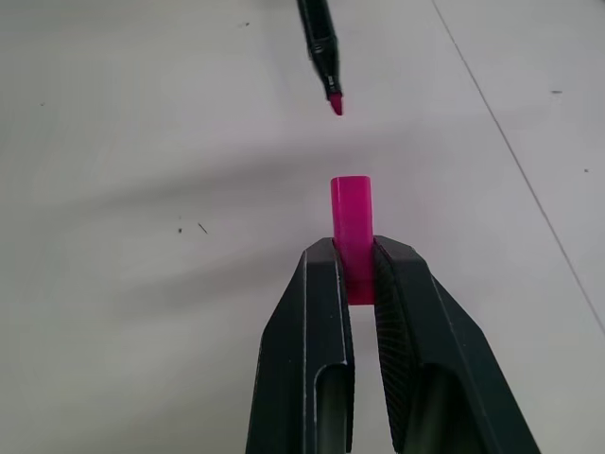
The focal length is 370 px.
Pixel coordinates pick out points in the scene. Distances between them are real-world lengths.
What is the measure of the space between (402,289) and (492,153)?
196 mm

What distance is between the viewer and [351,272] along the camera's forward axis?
0.091 meters

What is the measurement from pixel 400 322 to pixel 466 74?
23.1cm

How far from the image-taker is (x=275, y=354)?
61 millimetres

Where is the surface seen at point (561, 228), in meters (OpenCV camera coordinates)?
(0.158, 0.001, 0.221)

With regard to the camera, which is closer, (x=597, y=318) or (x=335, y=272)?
(x=335, y=272)

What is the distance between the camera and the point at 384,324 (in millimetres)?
77

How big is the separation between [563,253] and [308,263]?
207 millimetres

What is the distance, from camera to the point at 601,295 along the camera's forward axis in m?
0.213

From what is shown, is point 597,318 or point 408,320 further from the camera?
point 597,318

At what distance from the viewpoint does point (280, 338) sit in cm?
6.4

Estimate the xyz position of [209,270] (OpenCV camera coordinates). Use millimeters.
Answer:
(-39, 19, 166)

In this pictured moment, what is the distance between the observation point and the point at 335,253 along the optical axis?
8.7 cm

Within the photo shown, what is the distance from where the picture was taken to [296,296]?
7.1cm

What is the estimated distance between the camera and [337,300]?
2.69 inches

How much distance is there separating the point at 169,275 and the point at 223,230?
32 millimetres

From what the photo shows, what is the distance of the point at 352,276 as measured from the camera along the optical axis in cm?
9.0

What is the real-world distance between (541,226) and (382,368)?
0.628 ft

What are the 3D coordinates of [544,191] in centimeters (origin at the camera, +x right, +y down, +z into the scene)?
(15.1, -2.2, 22.7)
